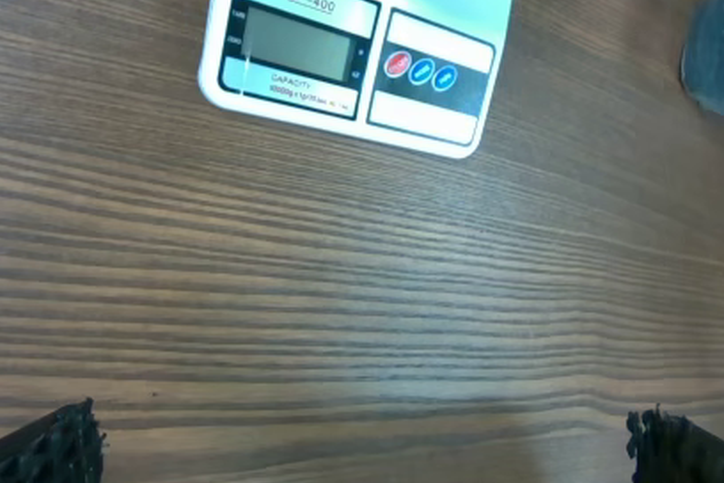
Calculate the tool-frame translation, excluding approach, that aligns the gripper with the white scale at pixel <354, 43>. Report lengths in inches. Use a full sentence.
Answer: It's 0.5 in to the left and 1.4 in up in the gripper's frame.
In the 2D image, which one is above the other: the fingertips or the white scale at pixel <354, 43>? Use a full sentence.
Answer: In the 2D image, the white scale at pixel <354, 43> is above the fingertips.
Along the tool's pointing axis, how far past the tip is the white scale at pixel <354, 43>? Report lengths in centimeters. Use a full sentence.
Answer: The fingertips would draw level with the white scale at pixel <354, 43> after a forward move of 20.5 cm.
